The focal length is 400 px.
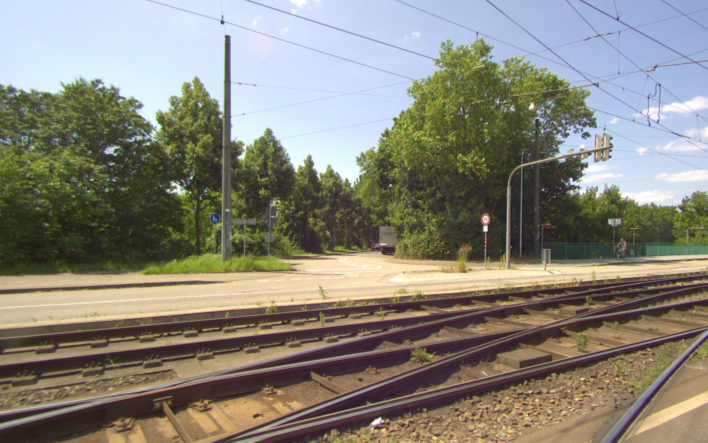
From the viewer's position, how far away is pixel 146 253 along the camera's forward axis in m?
24.7

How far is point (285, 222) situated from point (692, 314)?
144ft

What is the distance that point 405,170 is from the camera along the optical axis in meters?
41.9

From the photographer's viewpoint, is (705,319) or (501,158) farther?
(501,158)

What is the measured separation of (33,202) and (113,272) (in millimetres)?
6862

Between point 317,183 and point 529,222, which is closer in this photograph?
point 529,222

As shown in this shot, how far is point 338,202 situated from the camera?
201 feet

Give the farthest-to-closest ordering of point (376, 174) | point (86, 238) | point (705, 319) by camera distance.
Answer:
1. point (376, 174)
2. point (86, 238)
3. point (705, 319)

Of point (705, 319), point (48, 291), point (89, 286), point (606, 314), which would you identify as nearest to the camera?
point (705, 319)

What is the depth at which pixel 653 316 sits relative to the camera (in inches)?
331

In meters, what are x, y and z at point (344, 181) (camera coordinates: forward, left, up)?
(73.95, 1.76, 6.94)

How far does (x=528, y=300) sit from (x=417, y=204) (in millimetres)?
32563

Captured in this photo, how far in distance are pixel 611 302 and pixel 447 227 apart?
24613 mm

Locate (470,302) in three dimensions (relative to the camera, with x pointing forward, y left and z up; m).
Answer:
(8.68, -2.52, -1.68)

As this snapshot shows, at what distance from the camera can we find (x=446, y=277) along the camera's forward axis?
15.9m

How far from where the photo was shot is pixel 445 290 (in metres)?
11.3

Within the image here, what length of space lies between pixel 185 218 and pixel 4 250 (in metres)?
20.6

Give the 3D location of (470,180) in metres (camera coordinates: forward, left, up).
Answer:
(35.78, -10.31, 3.46)

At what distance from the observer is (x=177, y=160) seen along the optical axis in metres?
26.1

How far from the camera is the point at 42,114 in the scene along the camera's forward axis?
74.0 feet

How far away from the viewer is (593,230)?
39.1m

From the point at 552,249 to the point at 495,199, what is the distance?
29.3 ft

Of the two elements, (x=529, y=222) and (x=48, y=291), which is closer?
(x=48, y=291)
